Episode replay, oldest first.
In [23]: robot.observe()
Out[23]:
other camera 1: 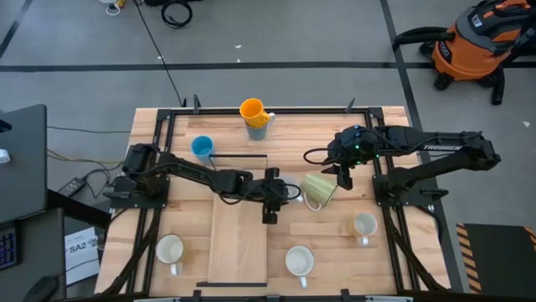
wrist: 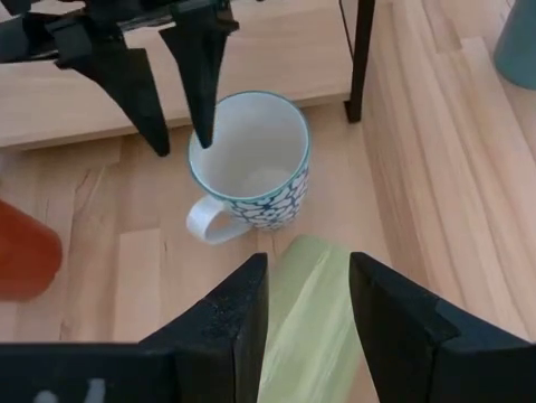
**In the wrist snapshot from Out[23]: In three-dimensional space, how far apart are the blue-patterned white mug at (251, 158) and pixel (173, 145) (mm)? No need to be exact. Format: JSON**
{"estimate_mm": 129}

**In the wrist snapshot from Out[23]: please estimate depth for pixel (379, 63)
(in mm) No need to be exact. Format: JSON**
{"estimate_mm": 380}

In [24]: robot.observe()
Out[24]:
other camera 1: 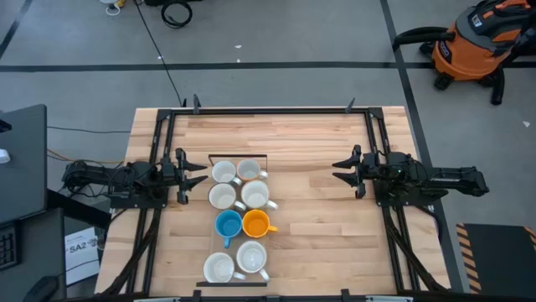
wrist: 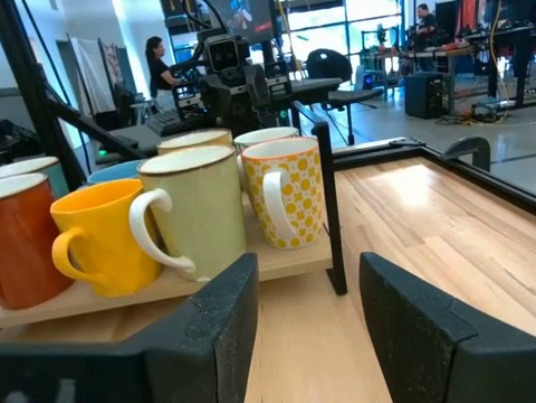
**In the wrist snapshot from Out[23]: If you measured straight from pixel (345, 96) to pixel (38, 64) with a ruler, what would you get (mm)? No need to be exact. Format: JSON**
{"estimate_mm": 321}

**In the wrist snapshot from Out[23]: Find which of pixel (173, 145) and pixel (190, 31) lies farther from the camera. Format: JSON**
{"estimate": "pixel (173, 145)"}

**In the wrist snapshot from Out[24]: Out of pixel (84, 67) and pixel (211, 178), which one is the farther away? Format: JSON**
{"estimate": "pixel (84, 67)"}

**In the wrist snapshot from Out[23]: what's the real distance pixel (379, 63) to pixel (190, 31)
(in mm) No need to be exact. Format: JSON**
{"estimate_mm": 249}

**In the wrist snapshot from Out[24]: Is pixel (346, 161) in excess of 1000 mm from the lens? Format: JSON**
{"estimate": false}

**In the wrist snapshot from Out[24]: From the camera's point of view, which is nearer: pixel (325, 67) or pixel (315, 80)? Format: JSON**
{"estimate": "pixel (315, 80)"}

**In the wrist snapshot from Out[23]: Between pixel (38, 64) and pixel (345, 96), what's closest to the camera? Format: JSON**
{"estimate": "pixel (345, 96)"}

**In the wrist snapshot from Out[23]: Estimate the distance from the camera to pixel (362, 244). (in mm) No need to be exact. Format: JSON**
{"estimate_mm": 314}

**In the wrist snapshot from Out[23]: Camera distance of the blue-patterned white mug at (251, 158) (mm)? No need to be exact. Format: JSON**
{"estimate_mm": 282}

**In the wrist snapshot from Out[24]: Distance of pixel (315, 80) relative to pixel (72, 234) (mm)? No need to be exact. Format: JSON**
{"estimate_mm": 1046}

